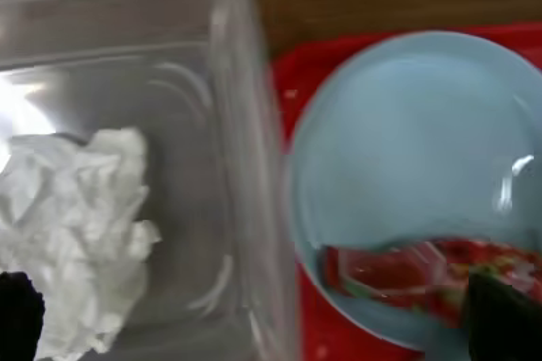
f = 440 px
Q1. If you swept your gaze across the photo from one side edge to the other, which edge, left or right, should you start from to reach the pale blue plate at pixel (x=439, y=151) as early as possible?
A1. Right.

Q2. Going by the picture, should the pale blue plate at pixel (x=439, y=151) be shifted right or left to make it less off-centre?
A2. Left.

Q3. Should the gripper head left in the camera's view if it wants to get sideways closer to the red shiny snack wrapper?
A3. No.

